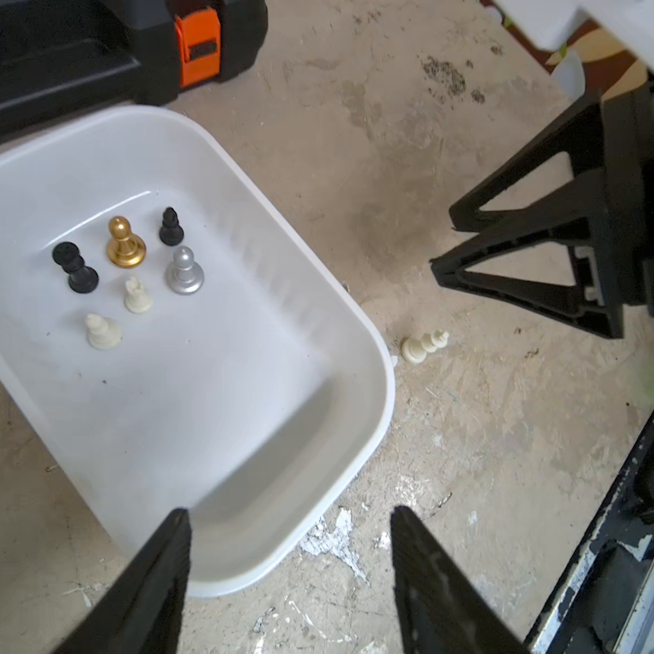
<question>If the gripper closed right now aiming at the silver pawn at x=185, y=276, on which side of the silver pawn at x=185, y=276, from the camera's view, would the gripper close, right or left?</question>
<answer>right</answer>
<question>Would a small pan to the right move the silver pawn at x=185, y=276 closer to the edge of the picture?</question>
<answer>yes</answer>
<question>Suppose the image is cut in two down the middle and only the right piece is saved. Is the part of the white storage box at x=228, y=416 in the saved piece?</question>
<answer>no</answer>
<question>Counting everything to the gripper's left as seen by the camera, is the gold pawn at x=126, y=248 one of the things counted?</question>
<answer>yes</answer>
